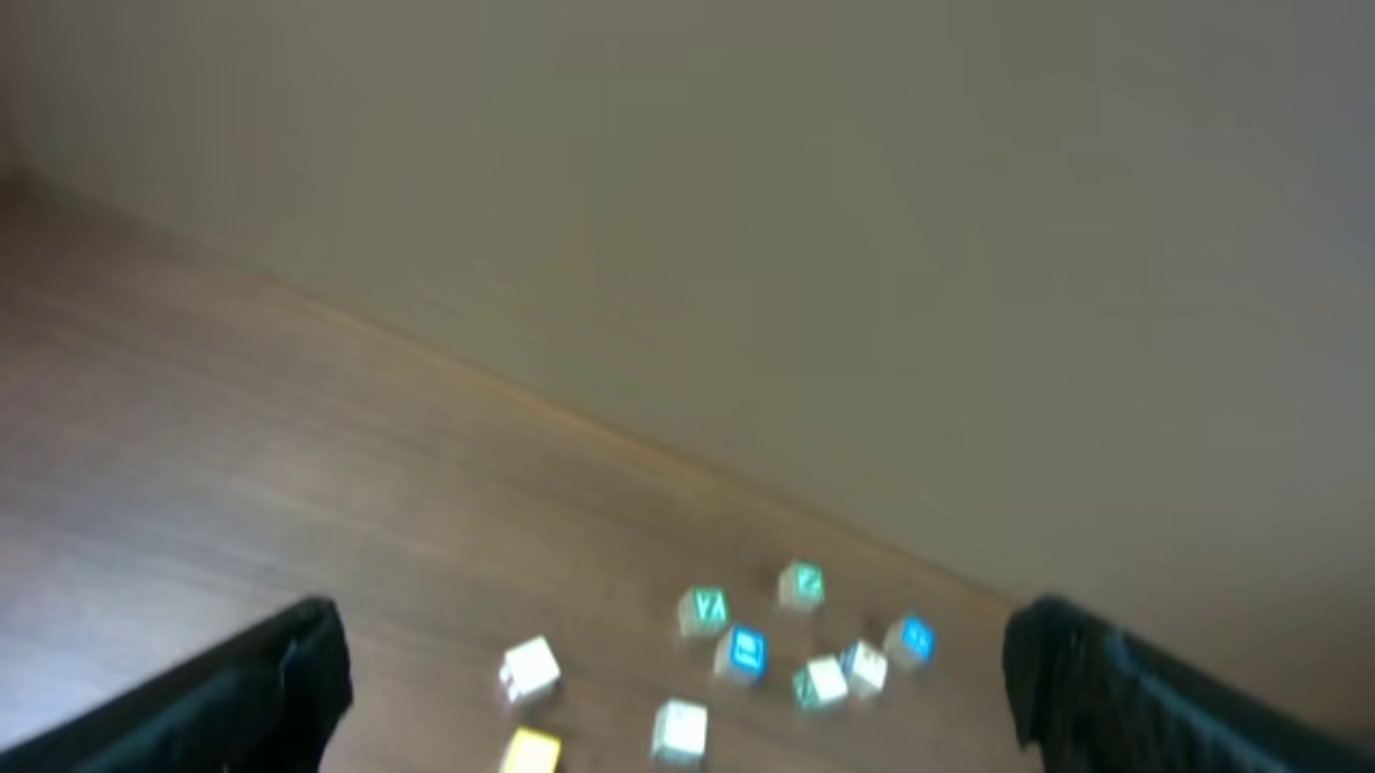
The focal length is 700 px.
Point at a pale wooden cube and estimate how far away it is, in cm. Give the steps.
Pixel: (862, 662)
Opposite edges: (863, 643), (863, 696)
Apparent size = 696 − 643 = 53 px
Physical size ≈ 4.3 cm
Distance from the camera = focal length × physical size ÷ apparent size = 700 × 4.3 ÷ 53 = 56.8 cm
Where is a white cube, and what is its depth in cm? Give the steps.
Pixel: (679, 720)
Opposite edges: (654, 729), (705, 736)
Apparent size = √((705 − 654)² + (736 − 729)²) = 51 px
Physical size ≈ 3.7 cm
Distance from the camera = focal length × physical size ÷ apparent size = 700 × 3.7 ÷ 51 = 50.8 cm
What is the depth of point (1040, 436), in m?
0.587
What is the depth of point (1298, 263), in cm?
45.2
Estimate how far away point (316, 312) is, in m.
0.632
